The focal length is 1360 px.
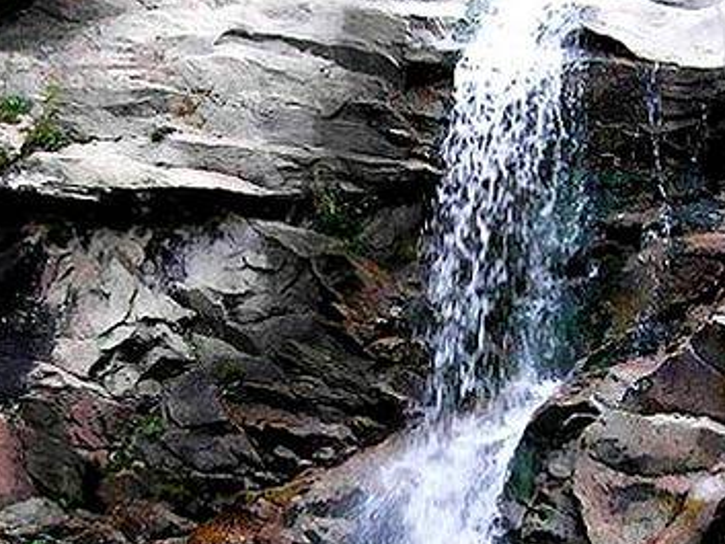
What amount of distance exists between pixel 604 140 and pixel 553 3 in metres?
3.33

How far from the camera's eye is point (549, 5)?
896 inches

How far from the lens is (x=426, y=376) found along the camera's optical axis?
20.1 m

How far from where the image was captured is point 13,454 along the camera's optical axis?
18.4 metres

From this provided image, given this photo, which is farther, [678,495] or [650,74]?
[650,74]

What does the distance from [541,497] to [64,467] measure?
667 centimetres

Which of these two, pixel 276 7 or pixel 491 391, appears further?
pixel 276 7

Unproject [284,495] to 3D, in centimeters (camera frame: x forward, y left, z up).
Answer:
(1827, 105, -303)

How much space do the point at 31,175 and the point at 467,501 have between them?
810 centimetres

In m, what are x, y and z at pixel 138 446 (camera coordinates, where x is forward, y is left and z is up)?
(18.65, 3.06, -2.40)

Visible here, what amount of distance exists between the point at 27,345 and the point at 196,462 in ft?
10.0

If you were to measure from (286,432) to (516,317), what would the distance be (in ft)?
12.7

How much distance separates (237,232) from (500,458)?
5665mm

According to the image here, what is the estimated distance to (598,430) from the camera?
15.9 m

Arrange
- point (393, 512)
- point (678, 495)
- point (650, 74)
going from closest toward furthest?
point (678, 495) → point (393, 512) → point (650, 74)

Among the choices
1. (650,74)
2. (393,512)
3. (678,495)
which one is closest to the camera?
(678,495)

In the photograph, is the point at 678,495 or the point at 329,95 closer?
the point at 678,495

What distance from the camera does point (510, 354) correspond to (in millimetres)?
19914

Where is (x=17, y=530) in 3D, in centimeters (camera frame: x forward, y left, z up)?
(1778, 451, -339)

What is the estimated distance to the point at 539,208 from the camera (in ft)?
68.1

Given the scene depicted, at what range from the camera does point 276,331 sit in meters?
19.9

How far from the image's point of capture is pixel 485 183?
21.2 meters

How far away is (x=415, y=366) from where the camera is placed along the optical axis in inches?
793
